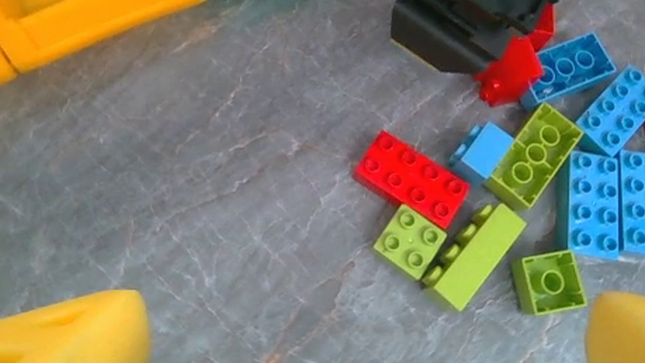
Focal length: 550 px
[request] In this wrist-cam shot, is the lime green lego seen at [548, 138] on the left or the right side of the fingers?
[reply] Right.
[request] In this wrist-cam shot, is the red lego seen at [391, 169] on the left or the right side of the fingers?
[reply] Right.
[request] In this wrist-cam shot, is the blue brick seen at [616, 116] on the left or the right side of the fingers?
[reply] Right.
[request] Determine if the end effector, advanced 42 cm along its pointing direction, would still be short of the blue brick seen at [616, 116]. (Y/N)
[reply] N.
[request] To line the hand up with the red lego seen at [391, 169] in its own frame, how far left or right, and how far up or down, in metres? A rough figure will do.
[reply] Right by 0.02 m, then down by 0.10 m.
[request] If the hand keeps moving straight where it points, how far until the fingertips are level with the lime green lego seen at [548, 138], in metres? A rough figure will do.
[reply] 0.24 m.
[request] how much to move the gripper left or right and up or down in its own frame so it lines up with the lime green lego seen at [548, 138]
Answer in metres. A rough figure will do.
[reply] Right by 0.12 m, then down by 0.10 m.
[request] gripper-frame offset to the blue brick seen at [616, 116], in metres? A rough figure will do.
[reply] Right by 0.16 m, then down by 0.09 m, then forward by 0.26 m.
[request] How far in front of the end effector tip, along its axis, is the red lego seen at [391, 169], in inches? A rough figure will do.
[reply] 8 in.
